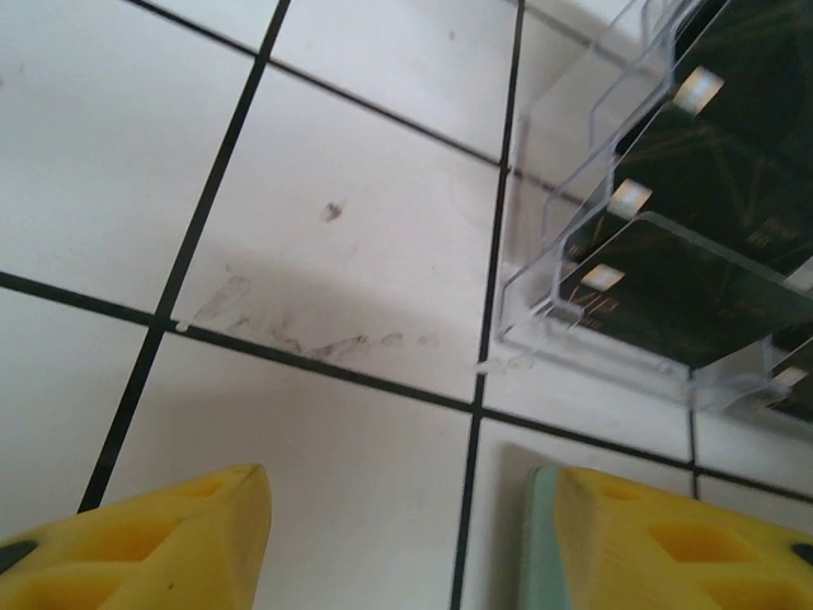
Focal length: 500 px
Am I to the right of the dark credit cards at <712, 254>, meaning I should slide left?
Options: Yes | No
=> No
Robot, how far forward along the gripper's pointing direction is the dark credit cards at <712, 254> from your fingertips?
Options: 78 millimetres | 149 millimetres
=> 78 millimetres
